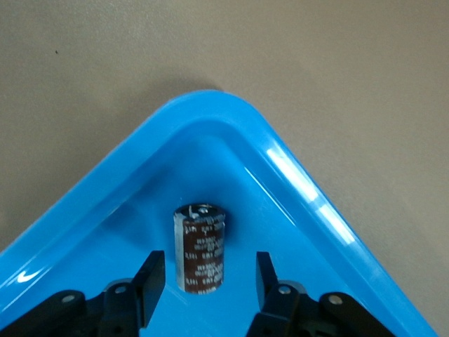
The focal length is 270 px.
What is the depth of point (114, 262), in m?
0.18
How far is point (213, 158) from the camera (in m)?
0.17
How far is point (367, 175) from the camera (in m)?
0.18
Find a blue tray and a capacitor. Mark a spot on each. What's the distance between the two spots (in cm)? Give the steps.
Blue tray: at (206, 149), depth ≈ 16.6 cm
Capacitor: at (198, 222), depth ≈ 14.7 cm
Gap in the image plane ≈ 4.1 cm
Depth gap = 16.6 − 14.7 = 1.9 cm
Straight-line distance = √(gap in the image plane² + depth gap²) = √(4.1² + 1.9²) = 4.5 cm
